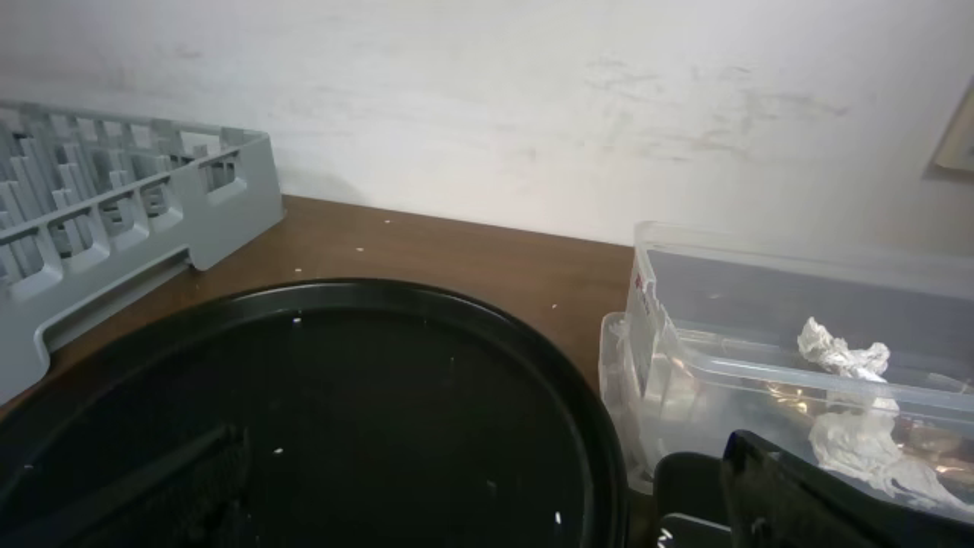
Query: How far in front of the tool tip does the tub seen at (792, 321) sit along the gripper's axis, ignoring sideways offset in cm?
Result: 29.8 cm
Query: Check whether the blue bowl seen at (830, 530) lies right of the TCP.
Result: Not in the image
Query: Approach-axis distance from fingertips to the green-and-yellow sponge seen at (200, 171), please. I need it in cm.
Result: No green-and-yellow sponge in view
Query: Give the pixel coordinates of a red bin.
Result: Not found
